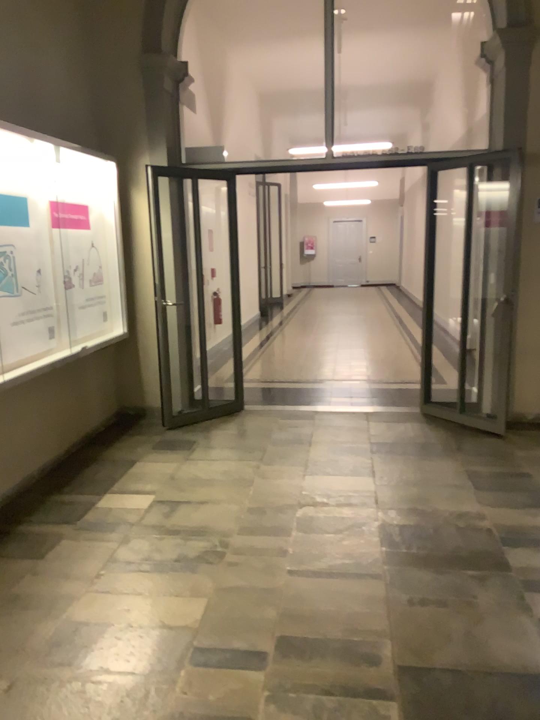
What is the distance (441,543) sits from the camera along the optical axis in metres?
2.97

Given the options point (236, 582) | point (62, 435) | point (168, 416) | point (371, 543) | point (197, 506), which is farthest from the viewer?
point (168, 416)

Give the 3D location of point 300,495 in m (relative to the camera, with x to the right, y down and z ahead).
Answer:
(0.20, 0.87, 3.58)

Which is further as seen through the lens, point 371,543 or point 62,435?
point 62,435

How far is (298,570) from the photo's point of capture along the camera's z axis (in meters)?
2.76

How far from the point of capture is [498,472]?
383 centimetres

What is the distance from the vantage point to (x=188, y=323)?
498 centimetres

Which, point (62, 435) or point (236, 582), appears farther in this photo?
point (62, 435)

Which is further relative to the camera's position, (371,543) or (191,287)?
(191,287)

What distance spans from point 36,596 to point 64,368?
5.81 ft

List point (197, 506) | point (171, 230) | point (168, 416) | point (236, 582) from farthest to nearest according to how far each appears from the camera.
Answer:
1. point (168, 416)
2. point (171, 230)
3. point (197, 506)
4. point (236, 582)

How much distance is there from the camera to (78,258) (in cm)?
420

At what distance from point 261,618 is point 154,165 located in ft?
11.4

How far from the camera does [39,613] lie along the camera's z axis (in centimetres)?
251

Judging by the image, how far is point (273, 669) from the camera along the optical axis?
2.13 meters

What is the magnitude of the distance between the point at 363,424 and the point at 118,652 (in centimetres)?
303

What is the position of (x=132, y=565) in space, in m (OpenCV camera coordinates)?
(-0.66, 1.04, 2.86)

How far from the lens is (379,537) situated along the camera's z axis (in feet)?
10.0

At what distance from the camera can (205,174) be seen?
485 cm

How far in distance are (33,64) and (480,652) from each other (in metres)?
4.02

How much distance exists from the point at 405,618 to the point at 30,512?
2.27 meters

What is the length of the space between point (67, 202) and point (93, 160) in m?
0.43

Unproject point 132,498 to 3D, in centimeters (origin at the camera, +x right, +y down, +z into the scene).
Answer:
(-84, 90, 362)
